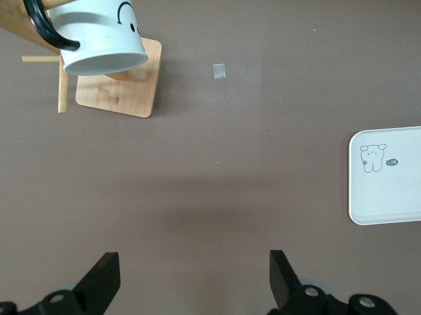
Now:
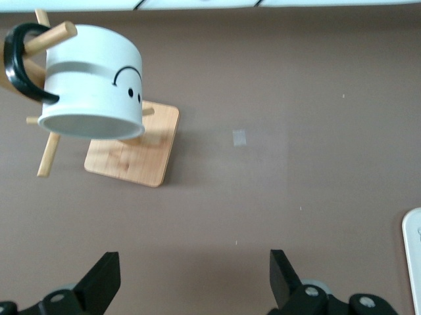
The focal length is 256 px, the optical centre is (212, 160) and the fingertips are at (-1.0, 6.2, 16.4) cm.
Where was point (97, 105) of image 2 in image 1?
[111, 45]
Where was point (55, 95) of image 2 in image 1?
[76, 42]
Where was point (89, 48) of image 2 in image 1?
out of view
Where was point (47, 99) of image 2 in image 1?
[69, 46]
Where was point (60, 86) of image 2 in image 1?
[77, 32]
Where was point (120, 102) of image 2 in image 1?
[128, 38]
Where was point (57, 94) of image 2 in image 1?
[77, 41]
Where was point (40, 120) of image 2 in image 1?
[66, 66]
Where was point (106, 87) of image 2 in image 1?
[114, 27]
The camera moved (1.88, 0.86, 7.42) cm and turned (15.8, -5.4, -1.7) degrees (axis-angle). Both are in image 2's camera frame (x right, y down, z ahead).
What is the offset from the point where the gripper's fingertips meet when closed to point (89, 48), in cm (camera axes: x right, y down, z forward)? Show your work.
Same point in image 1: out of view, so can't triangulate
Estimated depth ≈ 21.7 cm
Right of the camera ≈ -10.6 cm
Down from the camera ≈ -9.7 cm
Offset = (right, down, depth) − fingertips = (-10.6, -9.7, 21.7) − (-1.0, 6.2, 16.4) = (-9.6, -15.9, 5.3) cm
Is that point where the fingertips would close? no
